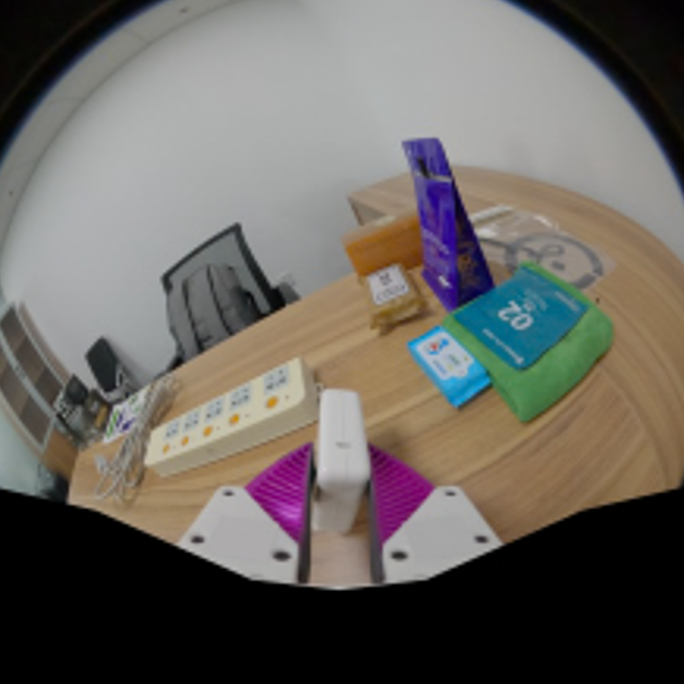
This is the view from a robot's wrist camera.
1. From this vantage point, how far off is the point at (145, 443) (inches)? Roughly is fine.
13 inches
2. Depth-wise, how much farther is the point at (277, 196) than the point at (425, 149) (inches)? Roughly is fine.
43 inches
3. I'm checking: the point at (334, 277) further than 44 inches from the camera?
yes
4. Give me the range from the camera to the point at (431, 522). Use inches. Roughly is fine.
3 inches
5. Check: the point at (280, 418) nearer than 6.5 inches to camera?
no
